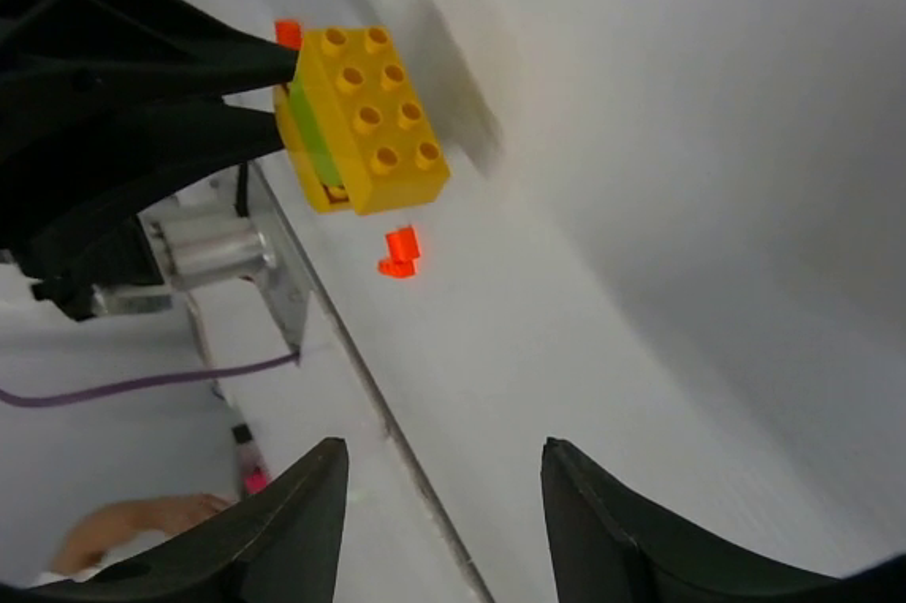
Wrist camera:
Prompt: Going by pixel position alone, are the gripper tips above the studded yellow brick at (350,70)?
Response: No.

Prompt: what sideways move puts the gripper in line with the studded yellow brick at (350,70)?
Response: Left 0.031 m.

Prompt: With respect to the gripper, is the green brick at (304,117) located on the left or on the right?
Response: Left.

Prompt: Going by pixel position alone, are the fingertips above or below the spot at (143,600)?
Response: Above.

